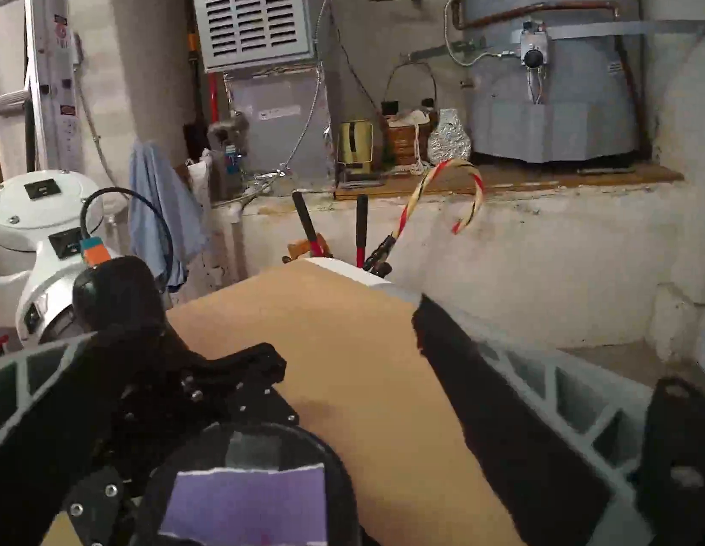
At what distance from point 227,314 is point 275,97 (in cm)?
117.5

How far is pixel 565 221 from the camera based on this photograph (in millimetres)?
1314

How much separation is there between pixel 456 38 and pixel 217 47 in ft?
2.889

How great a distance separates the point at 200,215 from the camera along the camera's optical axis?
1.174m

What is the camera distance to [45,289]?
0.647ft

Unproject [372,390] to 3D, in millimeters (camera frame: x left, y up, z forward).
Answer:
(-14, -80, 292)

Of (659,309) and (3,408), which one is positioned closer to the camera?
(3,408)

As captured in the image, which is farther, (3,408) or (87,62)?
(87,62)

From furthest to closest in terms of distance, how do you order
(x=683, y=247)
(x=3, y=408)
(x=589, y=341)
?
(x=589, y=341)
(x=683, y=247)
(x=3, y=408)

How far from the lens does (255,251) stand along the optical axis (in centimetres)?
139.7

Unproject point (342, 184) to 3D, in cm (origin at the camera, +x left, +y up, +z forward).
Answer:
(2.7, 30.2, 141.6)

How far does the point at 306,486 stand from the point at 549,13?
146.4 centimetres

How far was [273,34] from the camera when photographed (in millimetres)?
1127

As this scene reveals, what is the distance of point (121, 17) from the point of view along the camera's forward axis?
1.129m

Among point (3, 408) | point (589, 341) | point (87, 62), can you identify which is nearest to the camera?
point (3, 408)

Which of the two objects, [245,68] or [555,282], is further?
[555,282]

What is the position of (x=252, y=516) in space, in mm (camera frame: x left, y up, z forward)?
(30, -78, 129)

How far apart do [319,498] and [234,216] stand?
1302 mm

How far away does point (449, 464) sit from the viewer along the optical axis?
0.241 metres

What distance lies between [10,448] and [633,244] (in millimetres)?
1620

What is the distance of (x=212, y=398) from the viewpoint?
0.193 meters

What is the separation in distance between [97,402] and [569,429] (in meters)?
0.093

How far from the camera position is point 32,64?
0.837m
